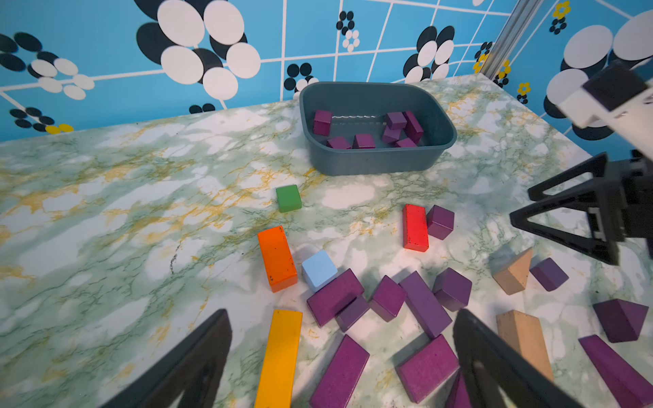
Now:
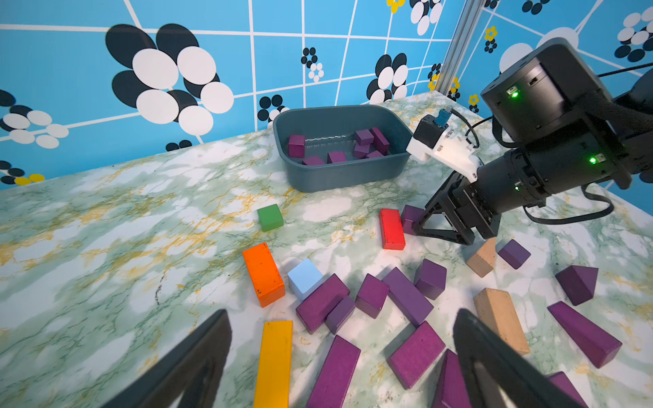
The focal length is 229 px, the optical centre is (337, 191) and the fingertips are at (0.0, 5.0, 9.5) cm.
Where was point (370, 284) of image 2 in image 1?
[387, 287]
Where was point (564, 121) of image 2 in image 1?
out of view
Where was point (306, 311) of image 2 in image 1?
[317, 304]
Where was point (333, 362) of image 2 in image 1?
[340, 363]
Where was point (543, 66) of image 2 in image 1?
out of view
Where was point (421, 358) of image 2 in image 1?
[433, 374]
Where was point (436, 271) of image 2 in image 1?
[461, 285]
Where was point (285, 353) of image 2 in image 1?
[292, 344]
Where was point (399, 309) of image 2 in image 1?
[414, 316]
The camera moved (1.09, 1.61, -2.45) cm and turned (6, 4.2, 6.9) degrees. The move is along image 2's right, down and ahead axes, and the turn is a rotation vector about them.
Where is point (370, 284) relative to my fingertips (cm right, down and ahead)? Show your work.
Match in image 1: (387, 287)
Lens distortion: small
Without the rotation = (387, 287) rotated by (-6, -4.2, -6.9) degrees = (385, 309)
Disparity in y = 309 - 284 = 25 px
Pixels from centre = 309 - 191 = 118 px
Depth = (focal length * move down - pixels from centre * move ahead) / disparity = (229 * 1.61 - 118 * (-2.45)) / 25 = (368.69 - (-289.1)) / 25 = 657.79 / 25 = 26.3 cm
Right of the camera: about 3.9 cm
Down from the camera: about 10.1 cm
Offset = (right, down, depth) - fingertips = (3.9, 10.1, 26.3) - (0.0, 5.0, 9.5) = (3.9, 5.1, 16.8) cm
If I closed now, would that point be between the fingertips? no
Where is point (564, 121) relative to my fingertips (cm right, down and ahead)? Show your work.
Match in image 1: out of view, so can't triangulate
Depth: about 19.2 cm
Right of the camera: about 19.1 cm
Down from the camera: about -5.5 cm
Offset = (right, down, depth) - fingertips = (19.1, -5.5, 19.2) - (0.0, 5.0, 9.5) = (19.1, -10.5, 9.7) cm
If I closed now, would that point be between the fingertips? no
